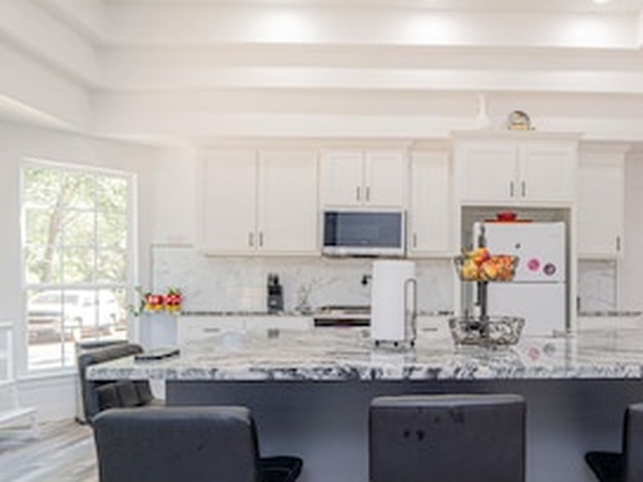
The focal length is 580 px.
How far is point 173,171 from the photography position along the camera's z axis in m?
5.89

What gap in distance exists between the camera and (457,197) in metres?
4.67

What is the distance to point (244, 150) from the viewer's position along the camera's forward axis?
538 centimetres

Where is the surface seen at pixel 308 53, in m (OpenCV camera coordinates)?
(-0.02, -1.48, 4.83)

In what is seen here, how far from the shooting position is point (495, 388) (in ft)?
6.15

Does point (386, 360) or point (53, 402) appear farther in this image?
point (53, 402)

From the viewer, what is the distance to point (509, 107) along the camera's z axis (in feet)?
15.7

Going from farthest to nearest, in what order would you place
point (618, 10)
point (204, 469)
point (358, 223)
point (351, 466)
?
point (358, 223)
point (618, 10)
point (351, 466)
point (204, 469)

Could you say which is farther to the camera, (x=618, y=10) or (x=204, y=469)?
(x=618, y=10)

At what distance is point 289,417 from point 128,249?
4.09m

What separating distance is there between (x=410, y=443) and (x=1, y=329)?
4.23m

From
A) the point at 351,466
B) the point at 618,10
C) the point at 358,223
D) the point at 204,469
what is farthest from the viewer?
the point at 358,223

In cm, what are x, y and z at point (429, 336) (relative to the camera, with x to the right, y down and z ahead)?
(48, 41, 237)

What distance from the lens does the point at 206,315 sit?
5.29 meters

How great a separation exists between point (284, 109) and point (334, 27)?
894 millimetres

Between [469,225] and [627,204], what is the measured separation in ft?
5.13

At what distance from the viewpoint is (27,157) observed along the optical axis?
5.30m

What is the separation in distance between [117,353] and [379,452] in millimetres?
1852

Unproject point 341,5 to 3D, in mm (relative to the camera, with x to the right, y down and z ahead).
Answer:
(226, -1748, 4514)

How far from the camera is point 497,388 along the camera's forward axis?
6.15 feet

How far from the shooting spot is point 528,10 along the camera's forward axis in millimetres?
4255

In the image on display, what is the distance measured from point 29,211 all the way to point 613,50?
484cm

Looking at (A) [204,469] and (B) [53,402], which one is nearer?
(A) [204,469]
